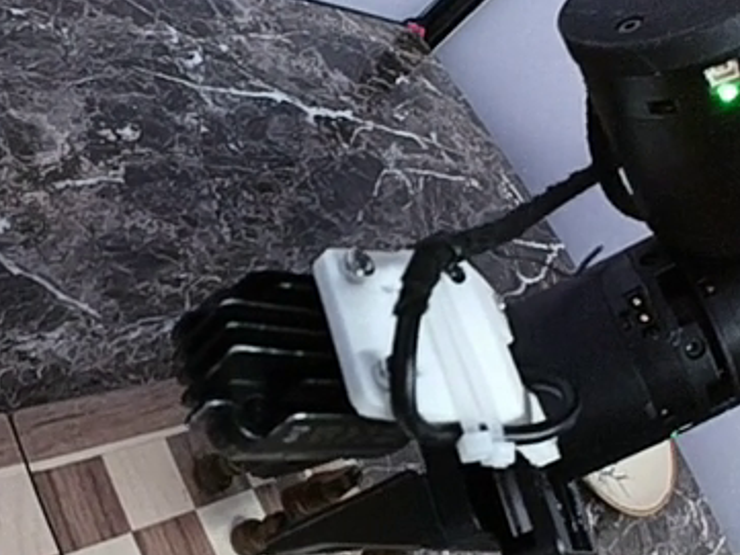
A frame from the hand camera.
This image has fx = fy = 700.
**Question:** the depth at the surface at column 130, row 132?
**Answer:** Approx. 37.8 centimeters.

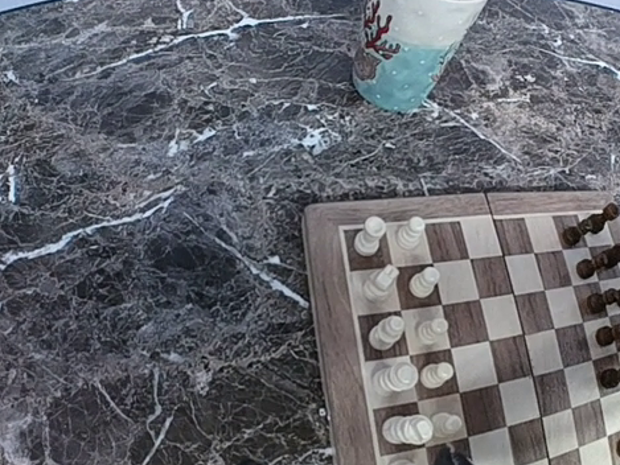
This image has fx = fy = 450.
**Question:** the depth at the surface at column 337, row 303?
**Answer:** Approx. 29.3 centimeters.

